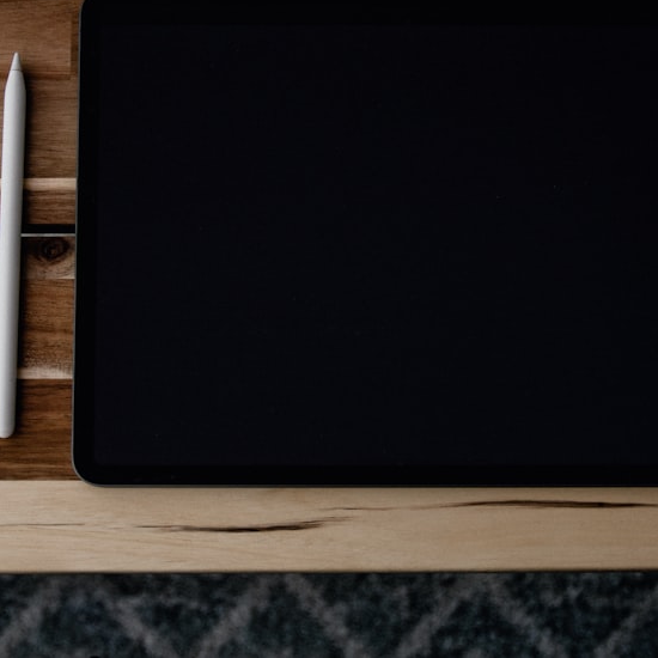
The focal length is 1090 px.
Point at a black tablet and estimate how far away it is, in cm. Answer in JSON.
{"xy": [408, 239], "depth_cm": 47.0}
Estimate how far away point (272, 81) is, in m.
0.47
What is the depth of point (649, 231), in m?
0.47
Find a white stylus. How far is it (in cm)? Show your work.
Position in the image: (10, 251)
Edges: (2, 438), (17, 54)
Apparent size = √((17 − 2)² + (438 − 54)²) = 384 px
Real size ≈ 16.3 cm
Depth = focal length × real size / apparent size = 1090 × 16.3 / 384 = 46.3 cm
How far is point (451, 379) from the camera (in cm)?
46.6
